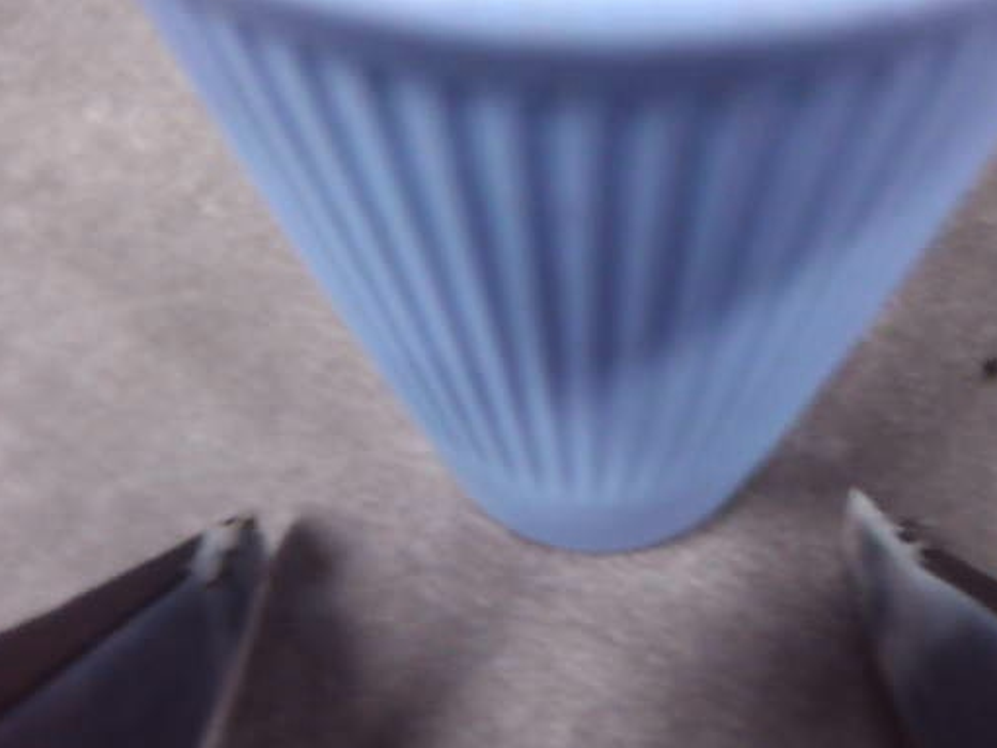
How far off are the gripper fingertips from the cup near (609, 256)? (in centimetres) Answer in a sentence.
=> The Euclidean distance from the gripper fingertips to the cup near (609, 256) is 8.8 cm.
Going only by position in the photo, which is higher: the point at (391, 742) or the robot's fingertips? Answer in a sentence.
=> In the photo, the robot's fingertips appear higher than the point at (391, 742).
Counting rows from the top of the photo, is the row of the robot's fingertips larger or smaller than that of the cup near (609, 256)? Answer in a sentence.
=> The row number is larger for the robot's fingertips.
